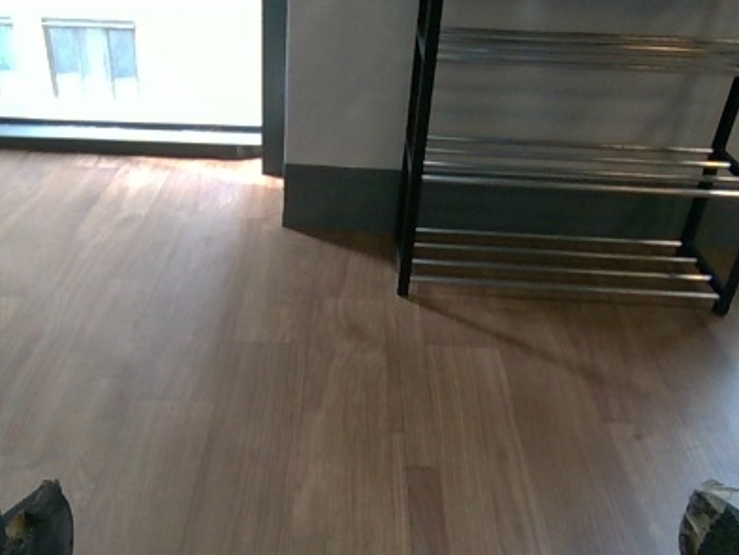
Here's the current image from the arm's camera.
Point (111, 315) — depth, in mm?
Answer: 1062
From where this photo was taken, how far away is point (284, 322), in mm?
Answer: 1070
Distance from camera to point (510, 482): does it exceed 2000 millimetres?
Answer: Nope.
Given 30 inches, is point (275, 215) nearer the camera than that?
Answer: Nope.
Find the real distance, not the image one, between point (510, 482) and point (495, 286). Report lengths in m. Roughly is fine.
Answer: 0.45
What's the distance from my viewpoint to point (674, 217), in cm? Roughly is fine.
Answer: 137
